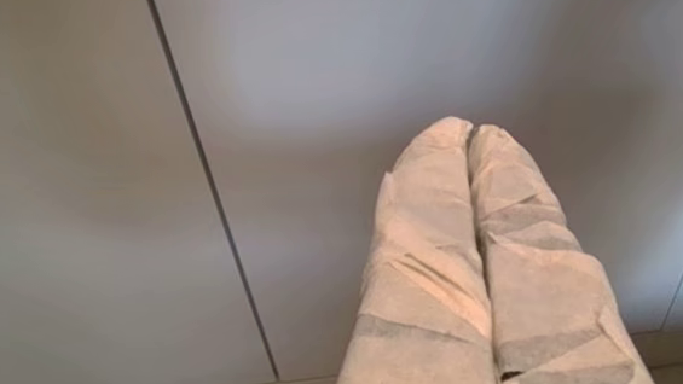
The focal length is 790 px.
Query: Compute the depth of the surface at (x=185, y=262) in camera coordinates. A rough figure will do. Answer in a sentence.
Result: The camera sees the surface at (x=185, y=262) at a depth of 0.71 metres.
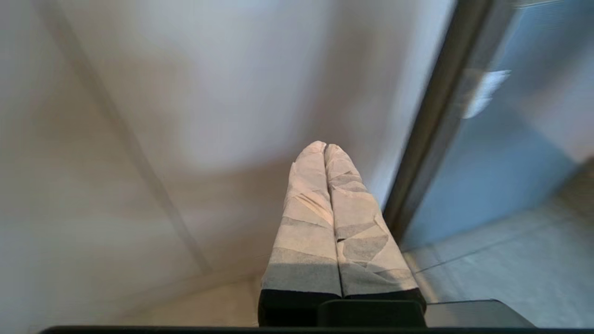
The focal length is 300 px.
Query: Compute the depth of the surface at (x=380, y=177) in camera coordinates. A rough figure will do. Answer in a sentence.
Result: The camera sees the surface at (x=380, y=177) at a depth of 0.76 metres.
